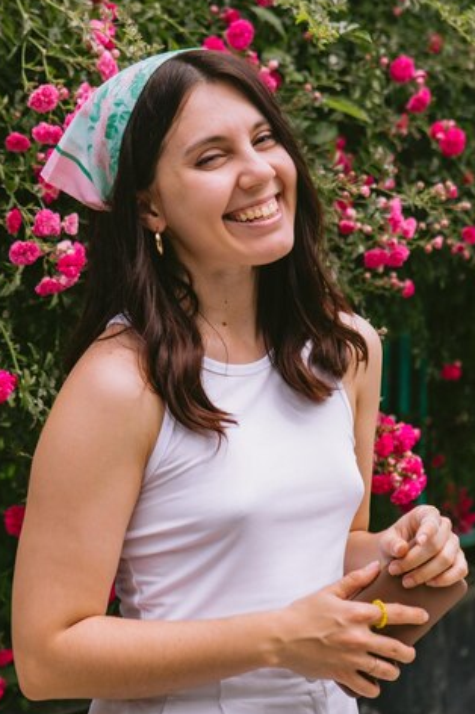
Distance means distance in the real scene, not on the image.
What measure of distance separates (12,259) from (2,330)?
141 mm

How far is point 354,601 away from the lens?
6.14ft

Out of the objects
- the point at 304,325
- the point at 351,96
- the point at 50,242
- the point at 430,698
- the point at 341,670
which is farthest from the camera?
the point at 430,698

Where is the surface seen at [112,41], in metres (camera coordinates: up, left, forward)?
(0.58, 0.23, 2.63)

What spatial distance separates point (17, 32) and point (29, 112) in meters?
0.15

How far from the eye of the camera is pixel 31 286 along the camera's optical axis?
8.88ft

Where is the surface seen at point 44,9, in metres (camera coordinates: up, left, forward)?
(0.66, 0.37, 2.72)

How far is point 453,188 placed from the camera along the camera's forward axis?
314 cm

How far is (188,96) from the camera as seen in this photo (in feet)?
6.62

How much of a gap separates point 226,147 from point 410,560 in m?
0.63

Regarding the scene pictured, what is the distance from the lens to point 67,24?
2.71 m

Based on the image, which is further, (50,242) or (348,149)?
(348,149)

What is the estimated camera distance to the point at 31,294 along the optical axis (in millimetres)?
2714

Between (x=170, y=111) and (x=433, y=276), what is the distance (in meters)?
1.61

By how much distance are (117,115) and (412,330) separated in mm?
1773

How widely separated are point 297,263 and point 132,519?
506mm

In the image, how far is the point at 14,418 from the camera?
2625mm

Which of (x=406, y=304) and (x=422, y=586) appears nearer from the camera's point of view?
(x=422, y=586)

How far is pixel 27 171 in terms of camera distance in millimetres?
2611

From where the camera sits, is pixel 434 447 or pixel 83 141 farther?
pixel 434 447

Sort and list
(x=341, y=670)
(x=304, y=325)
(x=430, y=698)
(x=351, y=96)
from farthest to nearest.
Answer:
(x=430, y=698), (x=351, y=96), (x=304, y=325), (x=341, y=670)

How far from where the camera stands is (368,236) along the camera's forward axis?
3.05 m

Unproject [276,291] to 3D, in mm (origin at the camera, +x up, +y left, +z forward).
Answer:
(103, -60, 2227)
